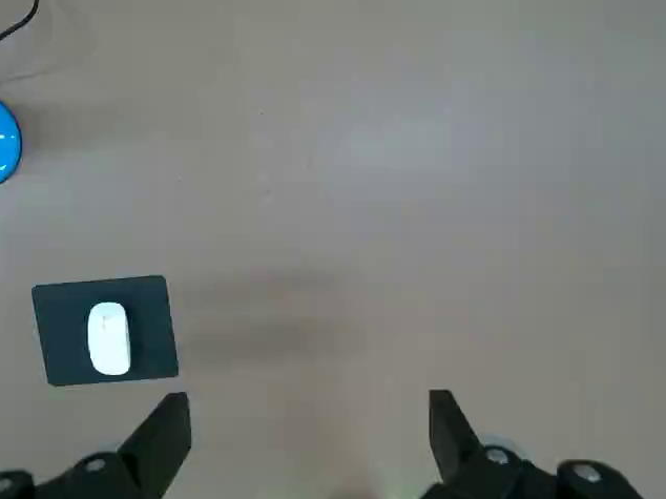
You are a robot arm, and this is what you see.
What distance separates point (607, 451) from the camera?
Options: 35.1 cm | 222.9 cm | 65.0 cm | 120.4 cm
65.0 cm
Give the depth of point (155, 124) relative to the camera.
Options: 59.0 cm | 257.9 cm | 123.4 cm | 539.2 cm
59.0 cm
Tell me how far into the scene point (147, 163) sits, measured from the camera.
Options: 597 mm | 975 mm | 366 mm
597 mm
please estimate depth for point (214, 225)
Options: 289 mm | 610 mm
610 mm
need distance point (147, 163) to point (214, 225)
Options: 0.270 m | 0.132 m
0.132 m
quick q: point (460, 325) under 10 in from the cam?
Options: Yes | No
No
